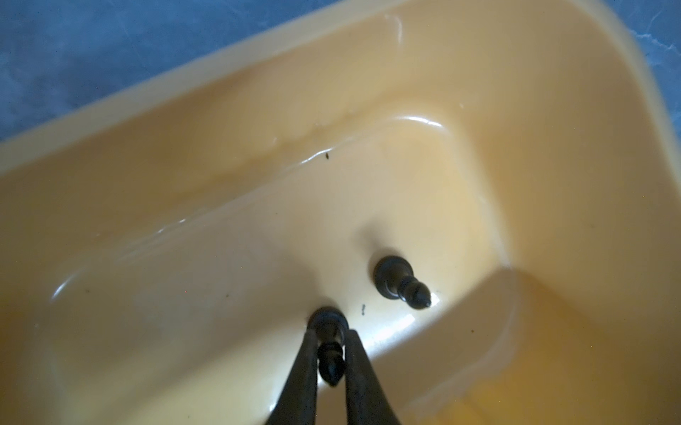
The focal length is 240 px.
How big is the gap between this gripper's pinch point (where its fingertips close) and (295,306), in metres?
0.03

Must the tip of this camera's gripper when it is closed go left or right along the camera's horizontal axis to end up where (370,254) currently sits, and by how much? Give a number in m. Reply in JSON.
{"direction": "right", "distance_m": 0.020}

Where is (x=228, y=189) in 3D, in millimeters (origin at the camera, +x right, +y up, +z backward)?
(-47, 8, -108)

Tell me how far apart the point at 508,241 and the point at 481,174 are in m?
0.04

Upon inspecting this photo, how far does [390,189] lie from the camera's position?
0.398ft

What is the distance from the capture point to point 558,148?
0.09m

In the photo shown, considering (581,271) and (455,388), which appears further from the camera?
(455,388)

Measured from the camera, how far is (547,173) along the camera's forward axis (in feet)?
0.32

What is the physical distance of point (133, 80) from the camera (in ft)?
0.36

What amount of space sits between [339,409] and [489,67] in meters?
0.15

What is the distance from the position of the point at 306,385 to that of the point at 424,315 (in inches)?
3.14

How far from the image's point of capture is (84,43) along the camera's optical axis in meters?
0.11

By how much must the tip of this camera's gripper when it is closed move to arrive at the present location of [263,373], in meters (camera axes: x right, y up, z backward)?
(-0.032, -0.023, -0.020)

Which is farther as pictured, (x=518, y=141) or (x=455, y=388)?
(x=455, y=388)

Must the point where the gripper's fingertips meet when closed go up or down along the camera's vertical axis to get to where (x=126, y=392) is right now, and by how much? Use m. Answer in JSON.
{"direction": "down", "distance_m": 0.026}

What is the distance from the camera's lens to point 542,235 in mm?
109

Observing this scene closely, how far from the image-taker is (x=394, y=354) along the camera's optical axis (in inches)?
4.80

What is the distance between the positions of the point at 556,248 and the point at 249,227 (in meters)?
0.14

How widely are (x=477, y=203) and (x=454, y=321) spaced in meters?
0.06

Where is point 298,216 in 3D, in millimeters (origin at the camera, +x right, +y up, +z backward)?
(-16, -4, -116)

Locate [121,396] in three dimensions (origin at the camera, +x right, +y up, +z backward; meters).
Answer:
(-0.093, -0.079, -0.106)

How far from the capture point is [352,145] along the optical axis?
119mm

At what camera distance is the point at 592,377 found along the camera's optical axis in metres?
0.10

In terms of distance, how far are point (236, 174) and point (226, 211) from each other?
1.8 centimetres
